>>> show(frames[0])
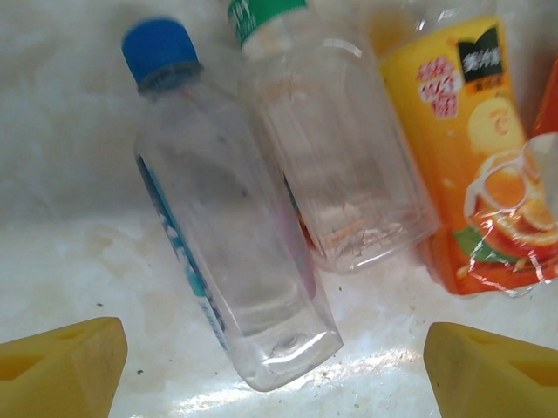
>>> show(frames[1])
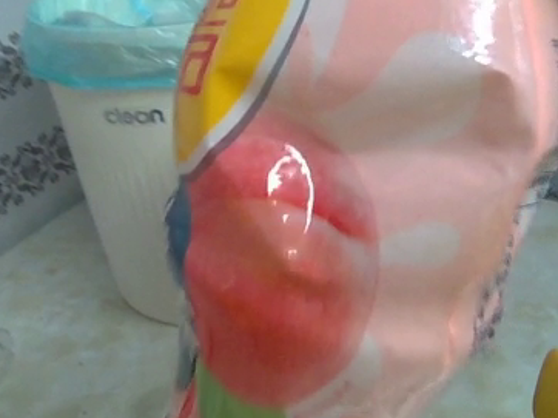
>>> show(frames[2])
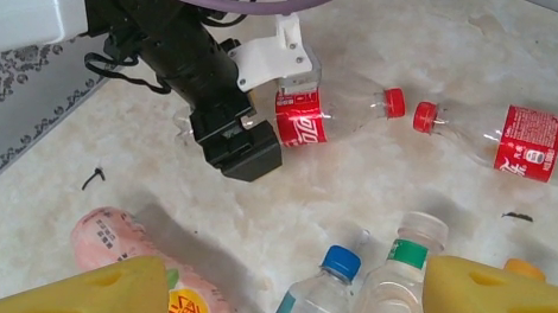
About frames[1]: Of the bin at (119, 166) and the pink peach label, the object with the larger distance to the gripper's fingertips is the bin.
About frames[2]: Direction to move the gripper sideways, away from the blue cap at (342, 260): left.
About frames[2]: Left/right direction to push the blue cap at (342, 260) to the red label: right.
